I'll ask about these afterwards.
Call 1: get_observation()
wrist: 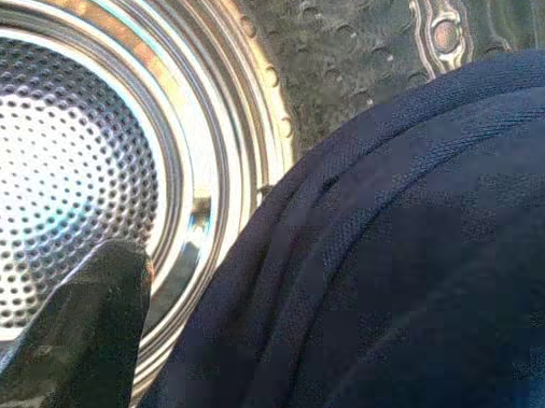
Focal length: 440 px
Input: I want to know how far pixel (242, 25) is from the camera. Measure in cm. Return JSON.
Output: {"value_cm": 47.3}
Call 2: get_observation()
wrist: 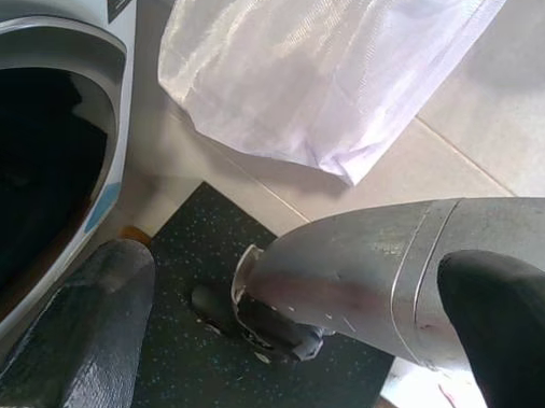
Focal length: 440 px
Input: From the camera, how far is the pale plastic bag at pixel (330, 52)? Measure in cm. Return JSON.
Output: {"value_cm": 35.4}
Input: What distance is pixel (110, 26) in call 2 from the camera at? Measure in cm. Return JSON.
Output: {"value_cm": 33.3}
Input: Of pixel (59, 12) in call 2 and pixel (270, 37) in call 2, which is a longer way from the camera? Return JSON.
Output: {"value": "pixel (270, 37) in call 2"}
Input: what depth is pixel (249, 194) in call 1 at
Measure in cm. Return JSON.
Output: {"value_cm": 53.5}
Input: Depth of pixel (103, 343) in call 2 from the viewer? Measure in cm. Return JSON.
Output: {"value_cm": 6.3}
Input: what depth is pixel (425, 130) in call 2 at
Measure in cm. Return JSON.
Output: {"value_cm": 48.1}
